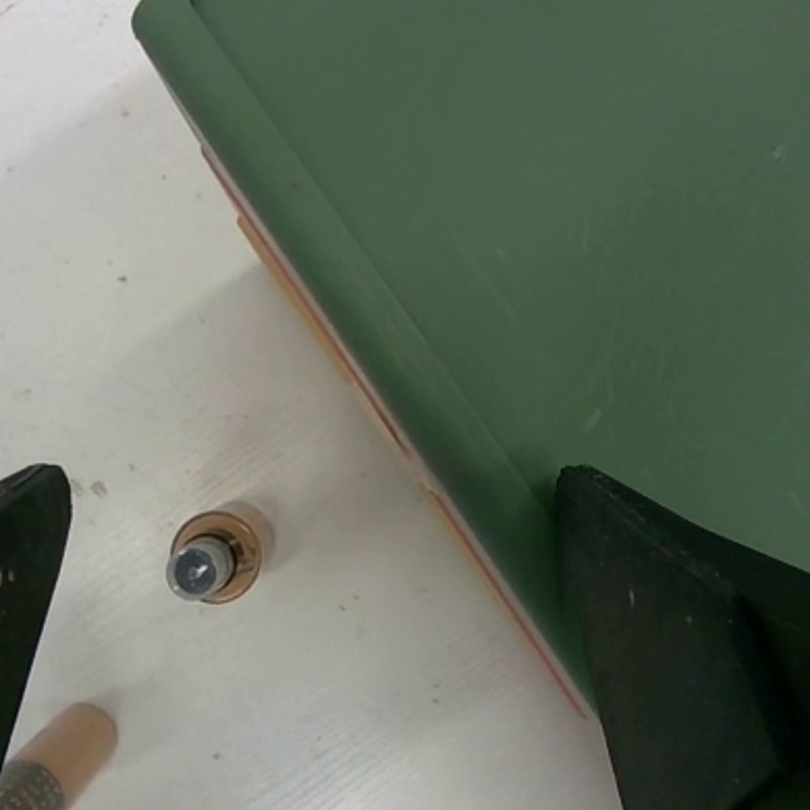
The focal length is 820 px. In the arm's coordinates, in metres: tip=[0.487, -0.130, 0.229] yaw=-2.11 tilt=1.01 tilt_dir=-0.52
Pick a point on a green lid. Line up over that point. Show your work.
Green lid: at (622, 165)
Where the gripper would land: (342, 490)
Gap right in the picture: about 0.062 m
Gap up in the picture: about 0.062 m
Picture right, in the arm's axes = (cos(yaw), sin(yaw)) = (cos(-2.11), sin(-2.11)) = (-0.513, -0.858)
Picture up, in the arm's axes = (-sin(yaw), cos(yaw)) = (0.858, -0.513)
Move = gap right * picture right + gap up * picture up = 0.062 * (-0.513, -0.858) + 0.062 * (0.858, -0.513) = (0.021, -0.085) m
Target = tip + move = (0.487, -0.130) + (0.021, -0.085) = (0.508, -0.215) m
Length of the move = sqrt(0.021^2 + (-0.085)^2) = 0.088 m
Lined up before moving (within 0.02 m)? 0.088 >= 0.02, so no
